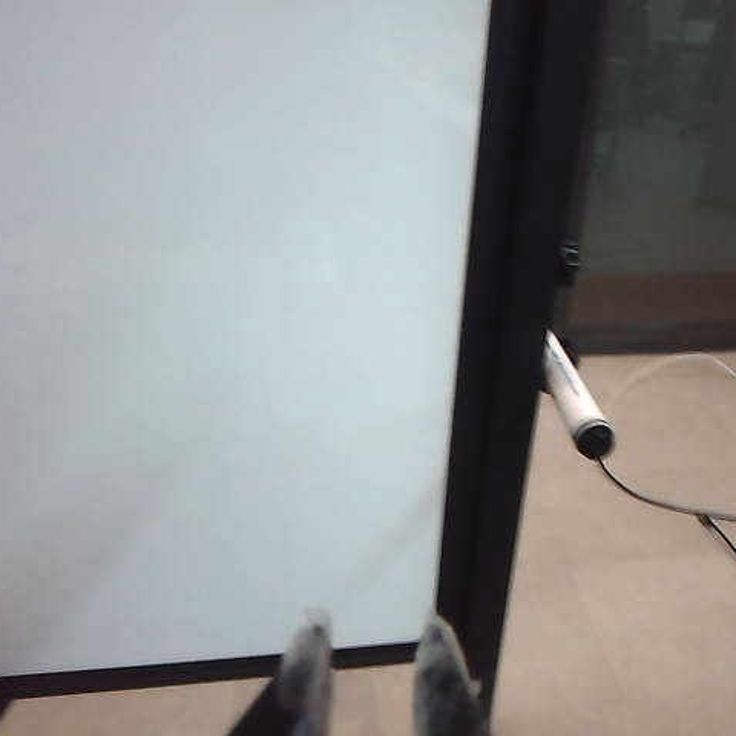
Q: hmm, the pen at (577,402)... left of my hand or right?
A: right
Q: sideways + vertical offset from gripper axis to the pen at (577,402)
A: 0.061 m to the right; 0.077 m down
